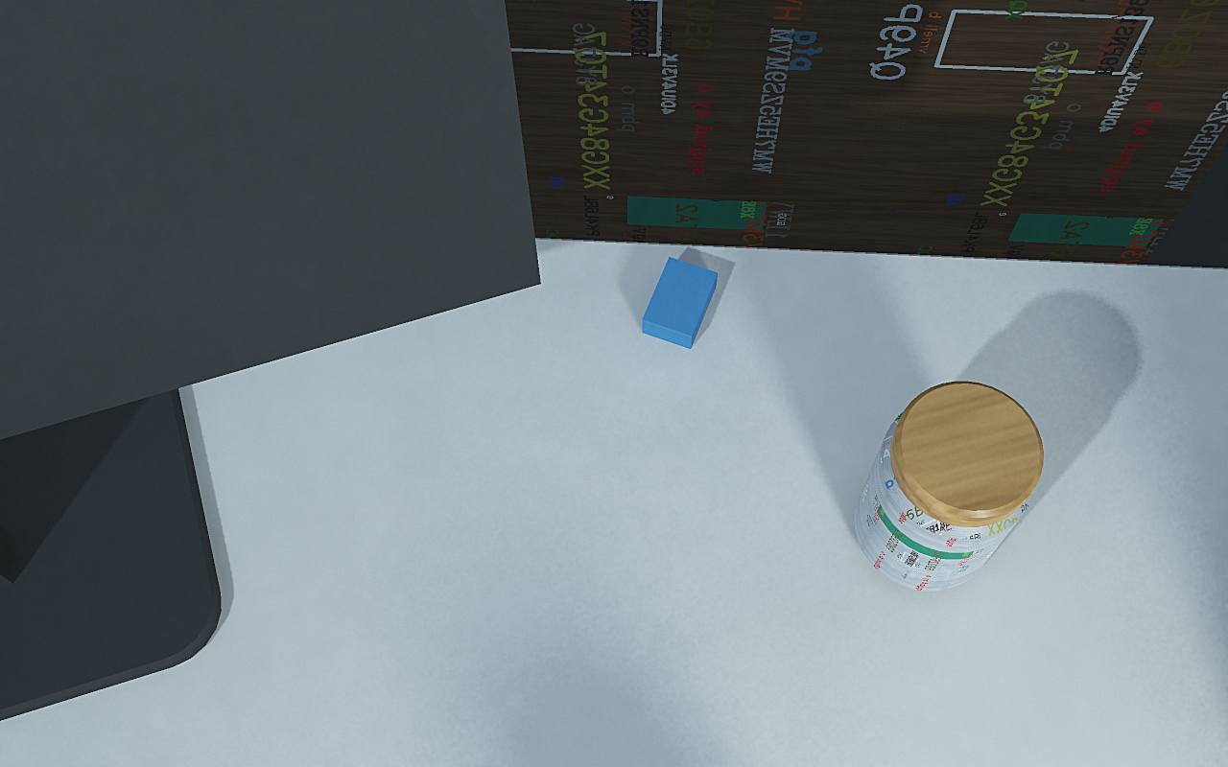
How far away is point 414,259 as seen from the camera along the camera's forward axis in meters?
0.508

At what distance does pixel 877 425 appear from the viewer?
2.039ft

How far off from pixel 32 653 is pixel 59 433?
100 millimetres

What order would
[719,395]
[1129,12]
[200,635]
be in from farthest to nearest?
[1129,12], [719,395], [200,635]

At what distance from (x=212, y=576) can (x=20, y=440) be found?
113mm

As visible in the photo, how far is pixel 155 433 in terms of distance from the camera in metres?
0.614

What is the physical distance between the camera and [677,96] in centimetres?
106.3

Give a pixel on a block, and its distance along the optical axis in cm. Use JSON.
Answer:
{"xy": [679, 302], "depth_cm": 63.4}

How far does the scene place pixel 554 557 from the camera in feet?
1.959

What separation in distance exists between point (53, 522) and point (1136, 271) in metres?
0.511

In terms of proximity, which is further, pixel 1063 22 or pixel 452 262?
pixel 1063 22

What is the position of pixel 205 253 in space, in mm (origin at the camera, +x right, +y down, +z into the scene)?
(-139, -44, 463)

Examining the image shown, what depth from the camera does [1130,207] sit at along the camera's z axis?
116.7 cm

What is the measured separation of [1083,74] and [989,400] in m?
0.580

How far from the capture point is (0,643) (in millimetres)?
574

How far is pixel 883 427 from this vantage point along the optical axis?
0.621 metres

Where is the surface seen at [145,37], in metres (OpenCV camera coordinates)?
(-0.126, -0.093, 0.367)
